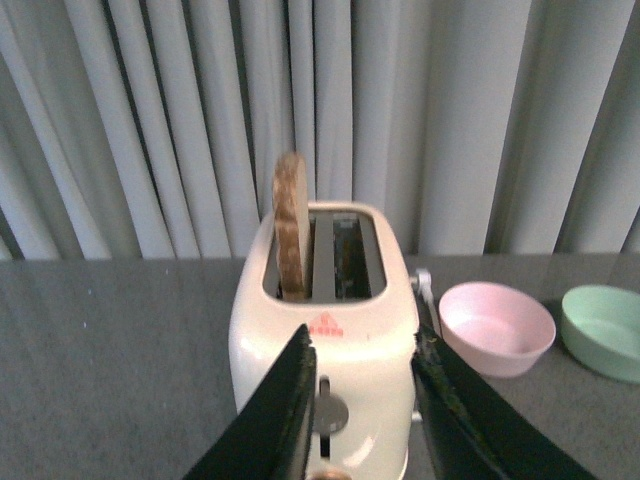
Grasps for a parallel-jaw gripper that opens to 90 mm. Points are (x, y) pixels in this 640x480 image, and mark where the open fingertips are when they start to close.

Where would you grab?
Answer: [[513, 343], [563, 369]]

